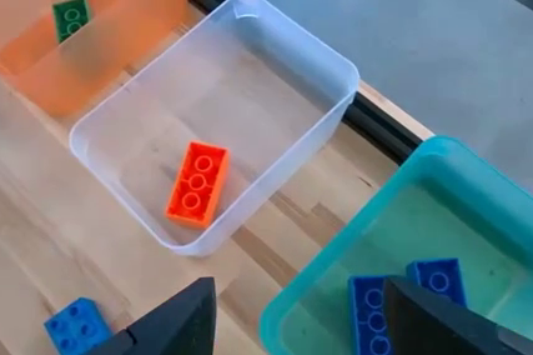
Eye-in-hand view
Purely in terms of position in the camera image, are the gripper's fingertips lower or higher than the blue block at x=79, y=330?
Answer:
higher
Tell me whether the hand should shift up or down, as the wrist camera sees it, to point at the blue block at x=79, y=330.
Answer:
down
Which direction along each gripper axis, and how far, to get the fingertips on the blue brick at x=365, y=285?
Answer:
right by 2.3 inches, down by 3.5 inches, forward by 6.3 inches
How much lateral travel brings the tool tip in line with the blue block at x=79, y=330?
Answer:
left by 5.7 inches
